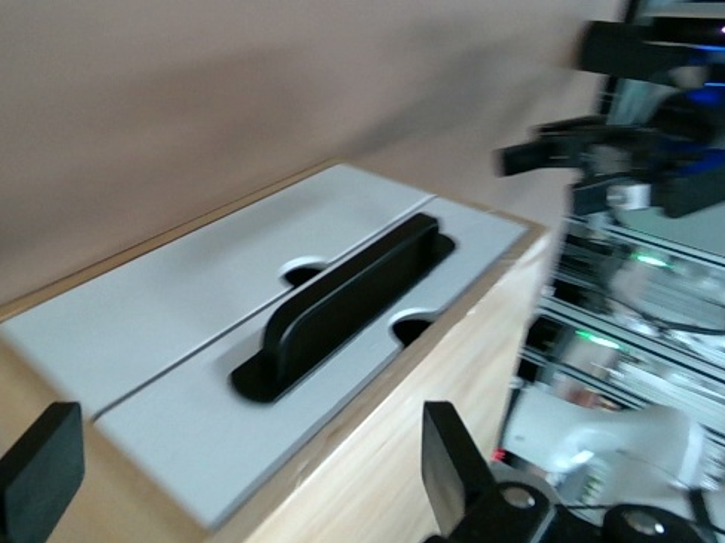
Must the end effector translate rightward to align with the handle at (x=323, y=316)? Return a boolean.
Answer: true
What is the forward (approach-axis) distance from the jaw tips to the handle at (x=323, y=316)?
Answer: About 133 millimetres.
